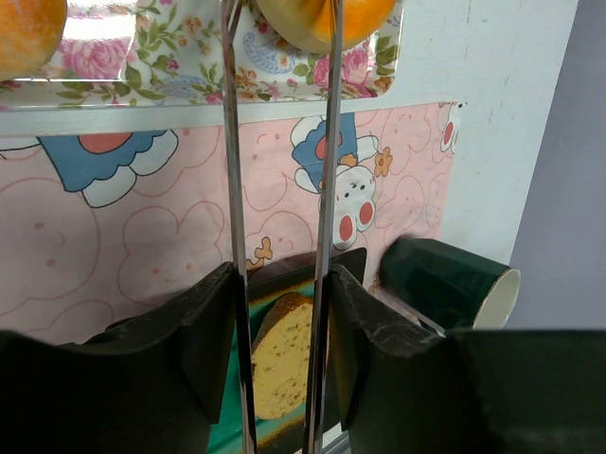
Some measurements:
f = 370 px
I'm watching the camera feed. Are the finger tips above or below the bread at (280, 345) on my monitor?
above

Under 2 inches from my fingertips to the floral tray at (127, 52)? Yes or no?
no

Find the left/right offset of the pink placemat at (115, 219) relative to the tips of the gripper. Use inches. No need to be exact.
left by 4

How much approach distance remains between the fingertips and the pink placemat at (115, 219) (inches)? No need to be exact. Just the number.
2

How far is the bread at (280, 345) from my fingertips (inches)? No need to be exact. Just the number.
6

